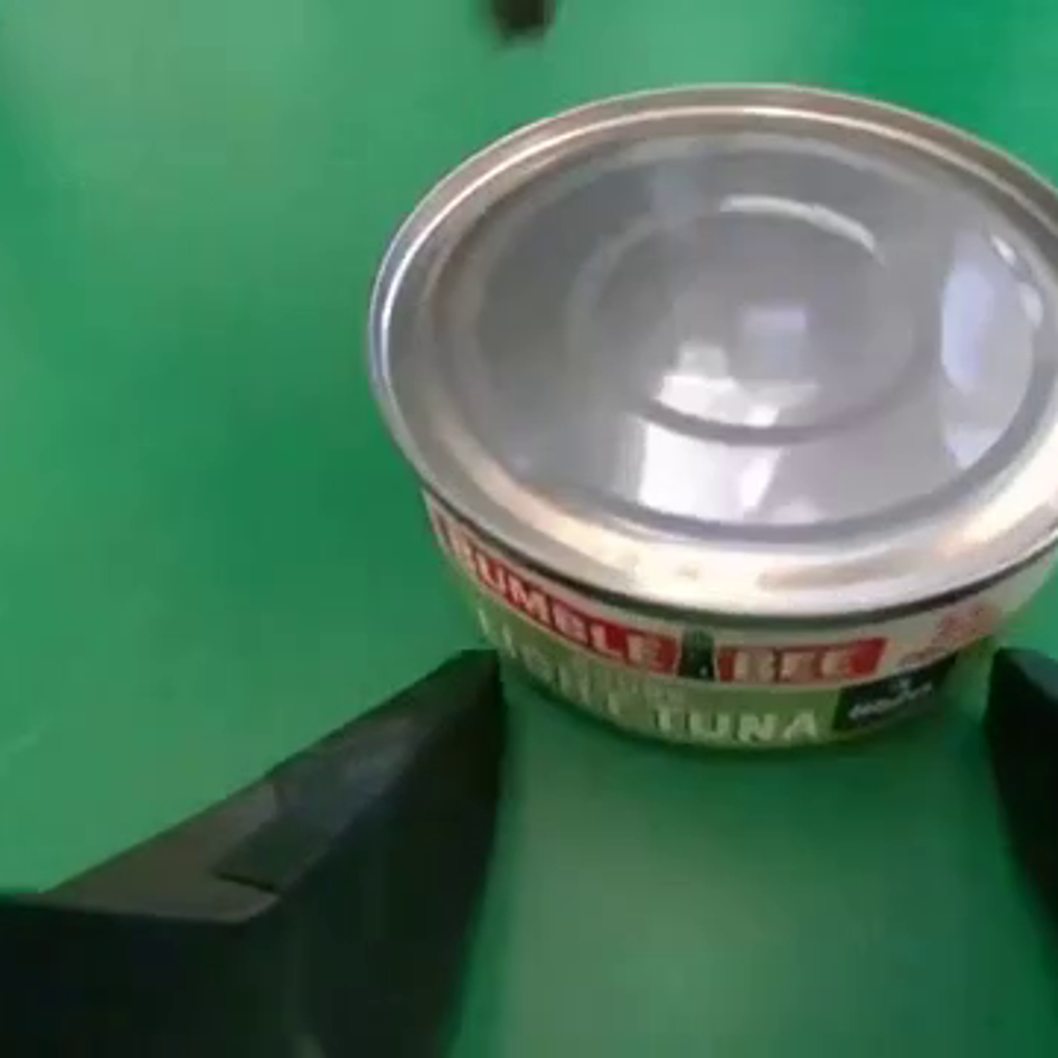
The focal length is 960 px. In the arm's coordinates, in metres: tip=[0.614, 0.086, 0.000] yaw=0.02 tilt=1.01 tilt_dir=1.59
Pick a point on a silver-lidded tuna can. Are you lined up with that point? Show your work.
Silver-lidded tuna can: at (759, 383)
Where the gripper would land if lowered vertically: (761, 690)
Offset right in the image ≈ -0.002 m
Offset up in the image ≈ 0.018 m
Image right, in the arm's axes = (cos(yaw), sin(yaw)) = (cos(0.02), sin(0.02)) = (1.000, 0.020)
Image up, in the arm's axes = (-sin(yaw), cos(yaw)) = (-0.020, 1.000)
Move = offset right × image right + offset up × image up = -0.002 × (1.000, 0.020) + 0.018 × (-0.020, 1.000) = (-0.002, 0.018) m
Goal = tip + move = (0.614, 0.086) + (-0.002, 0.018) = (0.612, 0.104) m
Distance to move = √((-0.002)² + 0.018²) = 0.018 m
Lined up (within 0.02 m)? 0.018 < 0.02, so yes
